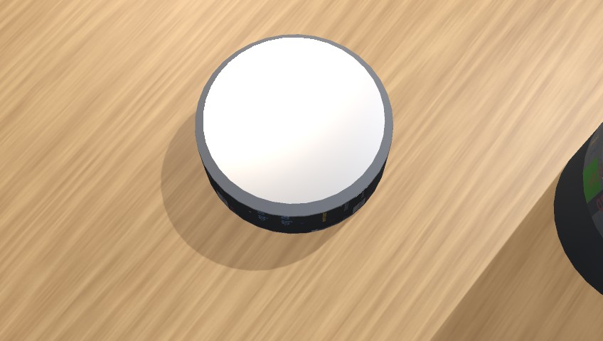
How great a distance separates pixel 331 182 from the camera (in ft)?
1.051

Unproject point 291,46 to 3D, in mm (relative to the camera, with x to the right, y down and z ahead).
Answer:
(-5, -54, 342)

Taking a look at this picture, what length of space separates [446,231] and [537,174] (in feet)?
0.168

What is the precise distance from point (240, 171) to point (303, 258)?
5.2 cm

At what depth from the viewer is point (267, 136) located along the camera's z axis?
1.074 ft

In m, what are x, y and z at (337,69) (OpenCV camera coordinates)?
(0.016, -0.044, 0.338)

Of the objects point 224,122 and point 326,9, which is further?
point 326,9

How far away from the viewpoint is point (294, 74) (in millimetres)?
338

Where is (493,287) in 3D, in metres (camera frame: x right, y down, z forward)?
(0.084, 0.051, 0.340)

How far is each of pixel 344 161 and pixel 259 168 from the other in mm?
35

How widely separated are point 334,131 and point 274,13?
0.090m

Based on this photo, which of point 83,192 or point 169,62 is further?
point 169,62

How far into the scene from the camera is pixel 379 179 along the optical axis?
13.57 inches

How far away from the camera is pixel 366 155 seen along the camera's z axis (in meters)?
0.324

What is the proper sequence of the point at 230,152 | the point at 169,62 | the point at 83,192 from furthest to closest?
the point at 169,62 > the point at 83,192 > the point at 230,152

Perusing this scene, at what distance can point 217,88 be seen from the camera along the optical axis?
0.335m

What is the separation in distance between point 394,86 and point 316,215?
87mm

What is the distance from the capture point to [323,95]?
33.4 centimetres

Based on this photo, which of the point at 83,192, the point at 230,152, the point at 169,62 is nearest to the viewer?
the point at 230,152

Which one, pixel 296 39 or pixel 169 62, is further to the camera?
pixel 169 62

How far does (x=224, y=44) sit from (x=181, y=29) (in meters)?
0.023

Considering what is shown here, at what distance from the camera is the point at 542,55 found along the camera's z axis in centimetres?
37.9

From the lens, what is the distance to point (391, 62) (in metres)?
0.379
